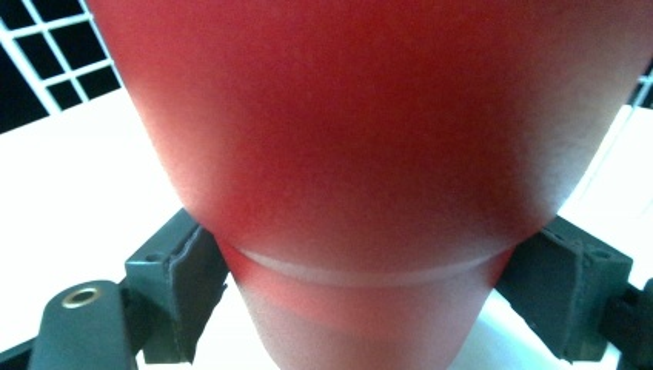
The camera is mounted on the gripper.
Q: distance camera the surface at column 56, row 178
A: Roughly 268 mm from the viewpoint.
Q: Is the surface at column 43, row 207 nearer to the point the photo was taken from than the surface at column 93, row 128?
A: yep
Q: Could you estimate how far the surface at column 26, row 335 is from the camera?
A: About 167 mm.
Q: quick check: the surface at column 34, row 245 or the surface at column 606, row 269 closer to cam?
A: That's the surface at column 606, row 269.
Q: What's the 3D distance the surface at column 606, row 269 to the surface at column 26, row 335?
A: It comes to 235 mm.
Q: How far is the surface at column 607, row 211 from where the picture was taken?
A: The depth is 201 mm.
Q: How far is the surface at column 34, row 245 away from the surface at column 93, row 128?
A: 156 mm
